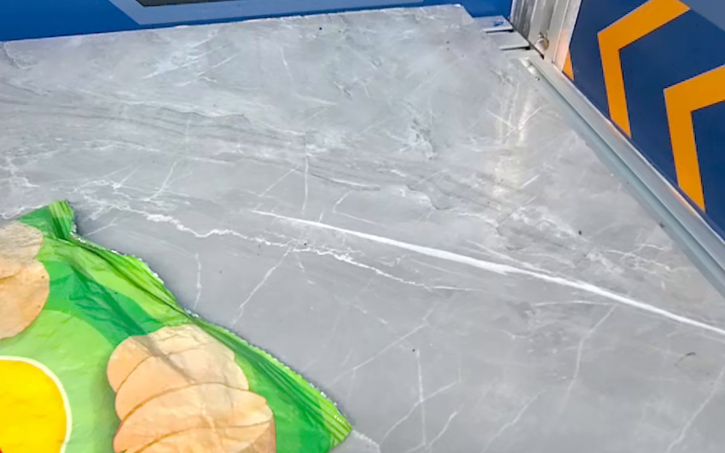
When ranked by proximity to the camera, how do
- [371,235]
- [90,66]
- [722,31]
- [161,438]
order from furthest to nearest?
[90,66] → [722,31] → [371,235] → [161,438]

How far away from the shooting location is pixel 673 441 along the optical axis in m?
0.196

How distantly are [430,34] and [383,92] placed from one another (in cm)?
8.7

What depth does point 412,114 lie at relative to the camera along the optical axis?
34.7 centimetres

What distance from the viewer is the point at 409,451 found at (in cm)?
19.3

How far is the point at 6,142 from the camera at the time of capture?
1.040 feet

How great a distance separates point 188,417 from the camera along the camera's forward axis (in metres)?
0.186

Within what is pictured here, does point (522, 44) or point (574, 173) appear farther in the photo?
point (522, 44)

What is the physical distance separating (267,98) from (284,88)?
0.050ft

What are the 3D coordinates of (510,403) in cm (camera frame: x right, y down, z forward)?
(5.5, 6.2, 20.7)

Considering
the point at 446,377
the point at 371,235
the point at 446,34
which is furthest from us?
the point at 446,34

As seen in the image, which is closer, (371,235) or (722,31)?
(371,235)

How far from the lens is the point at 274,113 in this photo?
34.4 cm

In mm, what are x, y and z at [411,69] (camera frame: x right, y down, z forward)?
(34, -96, 388)

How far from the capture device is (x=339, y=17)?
44.1cm

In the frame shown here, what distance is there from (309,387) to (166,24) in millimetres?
322

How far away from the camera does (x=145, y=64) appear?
0.381m

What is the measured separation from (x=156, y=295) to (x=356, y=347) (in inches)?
3.19

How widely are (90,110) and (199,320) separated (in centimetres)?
17.3

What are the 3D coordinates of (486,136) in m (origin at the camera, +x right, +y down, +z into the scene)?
(0.072, -0.048, 0.334)

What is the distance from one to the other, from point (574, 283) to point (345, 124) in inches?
6.18

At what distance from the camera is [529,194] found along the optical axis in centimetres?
29.6

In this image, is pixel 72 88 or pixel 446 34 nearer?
pixel 72 88
